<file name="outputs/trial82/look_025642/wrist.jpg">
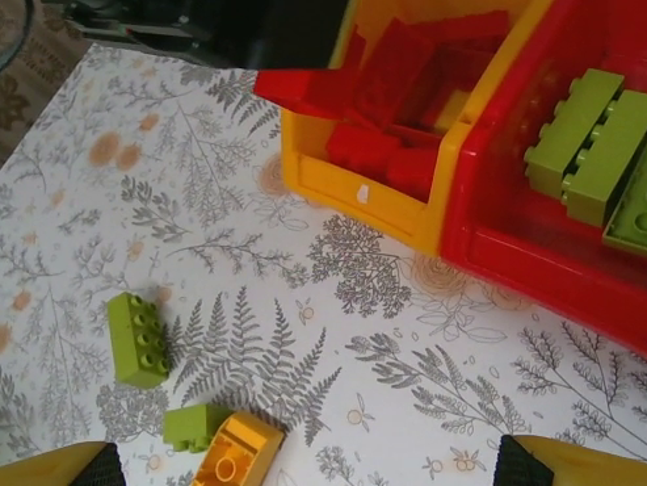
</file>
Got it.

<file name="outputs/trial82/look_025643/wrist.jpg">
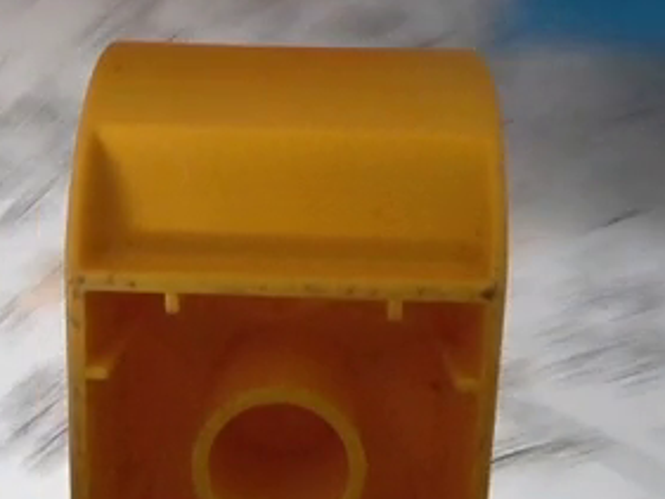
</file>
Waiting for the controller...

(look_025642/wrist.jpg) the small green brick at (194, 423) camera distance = 29 cm
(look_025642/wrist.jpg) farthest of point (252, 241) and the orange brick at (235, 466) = Point (252, 241)
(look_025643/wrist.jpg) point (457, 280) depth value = 7 cm
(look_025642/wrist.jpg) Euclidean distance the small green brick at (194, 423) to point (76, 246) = 24 cm
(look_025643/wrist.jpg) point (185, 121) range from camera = 7 cm
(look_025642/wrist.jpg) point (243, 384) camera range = 33 cm
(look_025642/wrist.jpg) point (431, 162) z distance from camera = 30 cm
